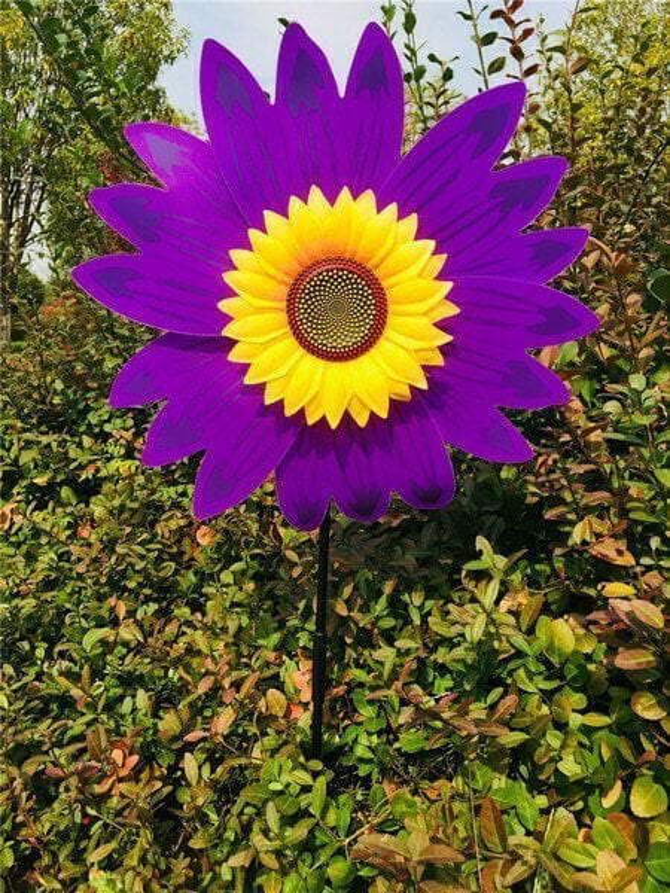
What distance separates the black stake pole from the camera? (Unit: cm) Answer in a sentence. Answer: Its depth is about 91.4 cm.
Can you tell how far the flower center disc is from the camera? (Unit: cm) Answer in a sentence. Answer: The depth is 77.8 cm.
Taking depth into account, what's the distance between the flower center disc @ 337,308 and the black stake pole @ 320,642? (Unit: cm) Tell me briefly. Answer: Approximately 29.0 cm.
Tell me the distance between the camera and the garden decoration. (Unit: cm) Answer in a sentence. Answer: The garden decoration sits about 77.6 cm away.
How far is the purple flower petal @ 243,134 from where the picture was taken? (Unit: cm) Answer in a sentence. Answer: The depth is 79.1 cm.
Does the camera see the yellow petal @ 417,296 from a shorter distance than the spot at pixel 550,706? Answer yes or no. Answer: Yes.
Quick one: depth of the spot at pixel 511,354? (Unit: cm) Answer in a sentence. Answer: The camera is 79.6 cm from the spot at pixel 511,354.
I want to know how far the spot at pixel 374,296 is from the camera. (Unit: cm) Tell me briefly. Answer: Somewhere near 77.7 cm.
